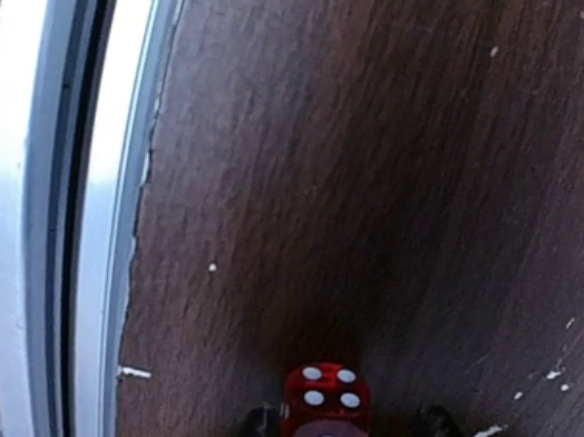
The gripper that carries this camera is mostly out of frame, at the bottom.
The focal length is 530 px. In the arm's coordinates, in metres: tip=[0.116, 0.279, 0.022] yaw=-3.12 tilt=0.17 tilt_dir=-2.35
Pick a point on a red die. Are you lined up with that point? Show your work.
Red die: at (325, 400)
Going straight down, the gripper lands at: (349, 431)
Gap right in the image ≈ -0.004 m
Gap up in the image ≈ 0.009 m
Image right, in the arm's axes = (cos(yaw), sin(yaw)) = (cos(-3.12), sin(-3.12)) = (-1.000, -0.022)
Image up, in the arm's axes = (-sin(yaw), cos(yaw)) = (0.022, -1.000)
Move = gap right × image right + gap up × image up = -0.004 × (-1.000, -0.022) + 0.009 × (0.022, -1.000) = (0.004, -0.009) m
New position = tip + move = (0.116, 0.279) + (0.004, -0.009) = (0.120, 0.270) m
Length of the move = √(0.004² + (-0.009)²) = 0.010 m
Lined up (within 0.02 m)? 0.010 < 0.02, so yes
